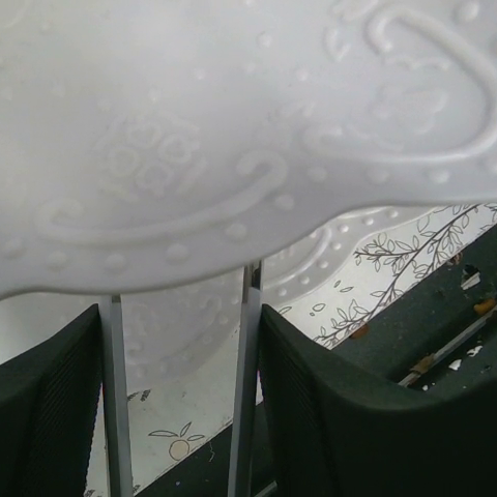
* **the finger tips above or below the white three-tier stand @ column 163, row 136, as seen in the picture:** Below.
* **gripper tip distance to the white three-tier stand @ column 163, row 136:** 9.2 cm.
